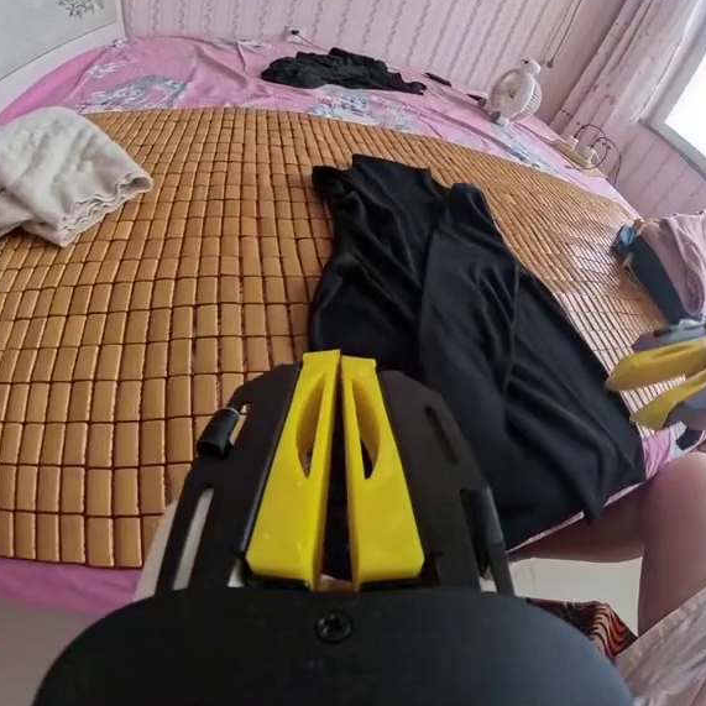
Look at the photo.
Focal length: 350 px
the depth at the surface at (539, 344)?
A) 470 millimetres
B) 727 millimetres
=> A)
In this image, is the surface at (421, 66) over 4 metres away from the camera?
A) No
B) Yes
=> A)
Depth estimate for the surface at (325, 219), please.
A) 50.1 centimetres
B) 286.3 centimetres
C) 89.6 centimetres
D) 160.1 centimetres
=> A)
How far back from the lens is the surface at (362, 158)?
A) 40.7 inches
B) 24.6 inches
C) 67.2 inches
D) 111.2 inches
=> B)
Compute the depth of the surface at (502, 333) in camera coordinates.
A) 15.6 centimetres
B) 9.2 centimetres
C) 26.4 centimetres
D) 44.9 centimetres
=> D)
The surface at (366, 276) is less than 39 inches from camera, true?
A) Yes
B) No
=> A)
